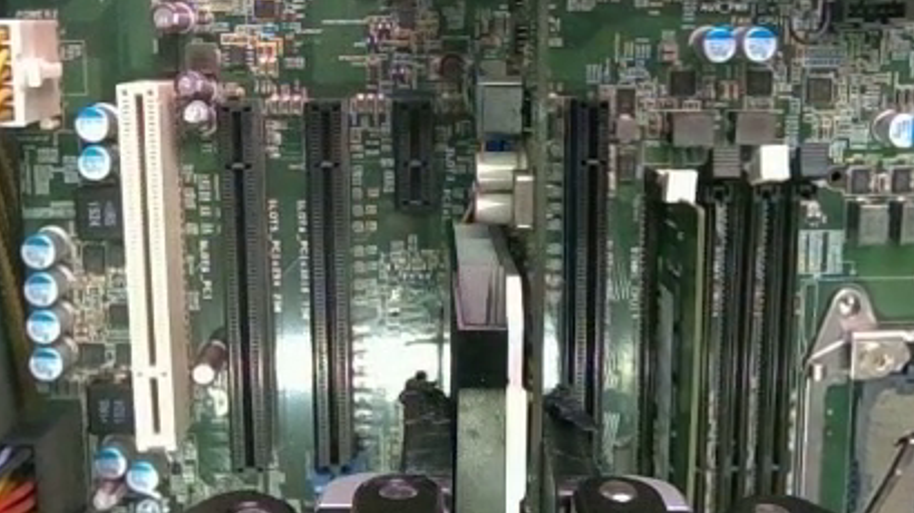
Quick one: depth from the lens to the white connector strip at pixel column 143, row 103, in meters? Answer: 0.197 m from the camera.
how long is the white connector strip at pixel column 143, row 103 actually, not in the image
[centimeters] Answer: I'd say 8.6 cm.
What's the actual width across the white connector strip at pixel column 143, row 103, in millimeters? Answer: Looks like 12 mm.
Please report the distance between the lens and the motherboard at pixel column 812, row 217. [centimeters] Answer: I'd say 21.6 cm.
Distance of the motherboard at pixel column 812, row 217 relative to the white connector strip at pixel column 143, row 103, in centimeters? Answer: Best guess: 16.1 cm.
